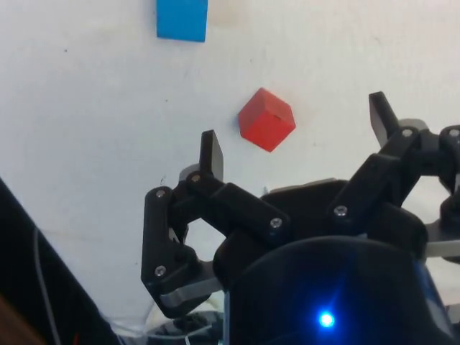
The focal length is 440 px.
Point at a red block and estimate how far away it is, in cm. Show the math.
Position in the image: (267, 129)
Edges: (244, 106), (287, 136)
Apparent size = sqrt((287 - 244)^2 + (136 - 106)^2) = 52 px
Actual size ≈ 6.8 cm
Depth = focal length * actual size / apparent size = 440 * 6.8 / 52 = 57.5 cm
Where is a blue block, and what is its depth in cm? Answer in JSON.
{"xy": [182, 17], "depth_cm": 43.5}
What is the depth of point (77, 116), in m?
0.57
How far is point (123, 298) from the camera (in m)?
0.86
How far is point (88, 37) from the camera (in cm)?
49.6
